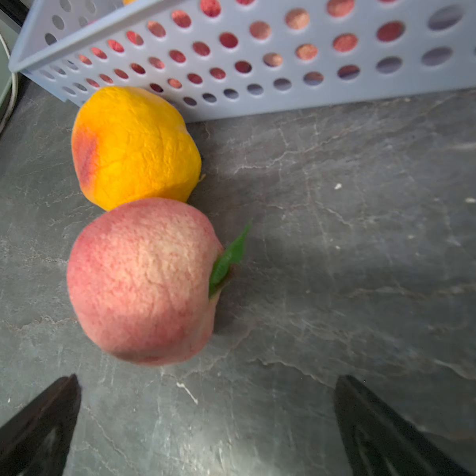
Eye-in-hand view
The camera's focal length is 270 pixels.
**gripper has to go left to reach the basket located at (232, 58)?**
No

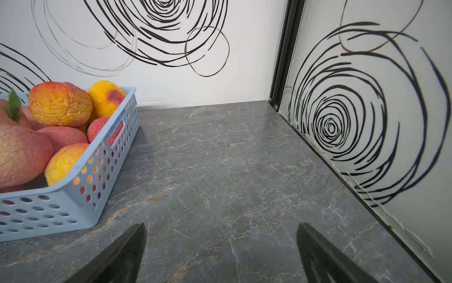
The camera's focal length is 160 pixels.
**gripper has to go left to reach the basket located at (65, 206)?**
Yes

